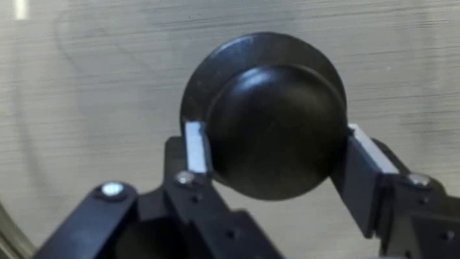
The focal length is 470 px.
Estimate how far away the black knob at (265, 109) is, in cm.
15.9
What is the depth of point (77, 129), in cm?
30.9
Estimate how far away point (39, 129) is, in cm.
31.0
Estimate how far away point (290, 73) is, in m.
0.152
